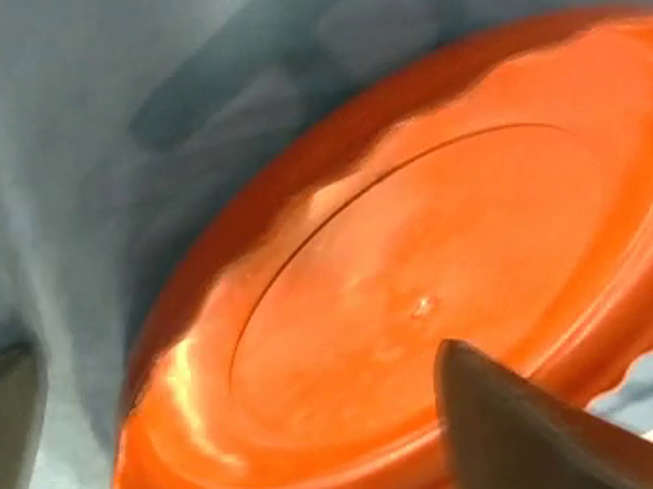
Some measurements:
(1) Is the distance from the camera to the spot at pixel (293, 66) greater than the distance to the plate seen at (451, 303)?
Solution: no
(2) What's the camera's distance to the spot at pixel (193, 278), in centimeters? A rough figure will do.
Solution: Roughly 13 cm.
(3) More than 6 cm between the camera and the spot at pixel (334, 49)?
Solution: yes
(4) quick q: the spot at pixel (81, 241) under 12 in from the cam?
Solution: yes
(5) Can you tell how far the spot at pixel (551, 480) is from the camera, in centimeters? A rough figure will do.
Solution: The depth is 10 cm.
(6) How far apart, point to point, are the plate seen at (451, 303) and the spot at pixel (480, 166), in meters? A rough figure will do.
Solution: The distance is about 0.05 m.
